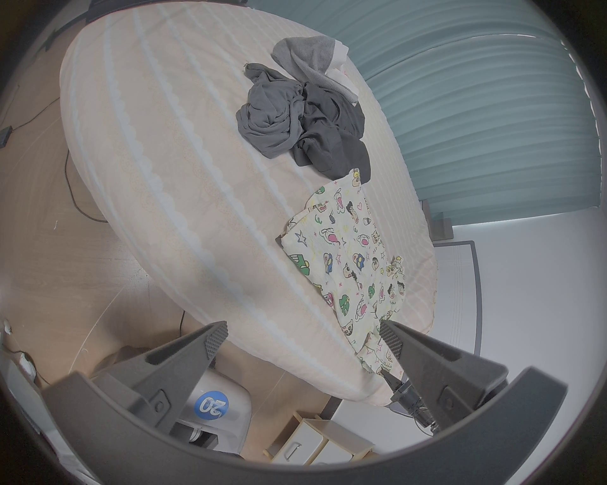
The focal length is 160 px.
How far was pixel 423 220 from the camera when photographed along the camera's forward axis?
44.38 inches

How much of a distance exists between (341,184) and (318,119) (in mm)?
155

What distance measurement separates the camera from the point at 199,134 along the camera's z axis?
187 millimetres

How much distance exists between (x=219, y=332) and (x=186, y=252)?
5.72 inches

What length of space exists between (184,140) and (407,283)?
3.157 feet

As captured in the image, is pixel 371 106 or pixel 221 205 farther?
pixel 371 106

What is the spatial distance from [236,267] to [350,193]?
1.081 ft

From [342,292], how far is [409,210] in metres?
0.881

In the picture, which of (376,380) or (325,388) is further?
(376,380)

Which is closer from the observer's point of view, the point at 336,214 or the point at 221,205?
the point at 221,205

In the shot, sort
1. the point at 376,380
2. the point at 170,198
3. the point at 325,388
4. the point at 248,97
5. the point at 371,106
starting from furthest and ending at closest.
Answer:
1. the point at 371,106
2. the point at 376,380
3. the point at 325,388
4. the point at 248,97
5. the point at 170,198

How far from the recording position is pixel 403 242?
73.6 cm

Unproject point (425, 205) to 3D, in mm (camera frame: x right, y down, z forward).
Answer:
(1287, -396, 1458)

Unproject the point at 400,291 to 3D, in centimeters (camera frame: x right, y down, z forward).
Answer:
(38.1, 19.1, 57.1)

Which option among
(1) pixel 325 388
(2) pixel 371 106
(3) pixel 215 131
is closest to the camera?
(3) pixel 215 131

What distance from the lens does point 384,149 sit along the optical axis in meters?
0.742

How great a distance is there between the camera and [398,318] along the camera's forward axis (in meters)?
0.636

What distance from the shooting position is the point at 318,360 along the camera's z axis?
30.9 cm

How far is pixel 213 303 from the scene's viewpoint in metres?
0.204

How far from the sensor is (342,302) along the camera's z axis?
35.2 centimetres

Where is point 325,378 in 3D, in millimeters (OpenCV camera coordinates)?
(57, 335, 332)

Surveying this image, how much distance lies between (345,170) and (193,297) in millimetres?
389

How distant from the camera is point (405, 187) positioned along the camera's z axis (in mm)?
914
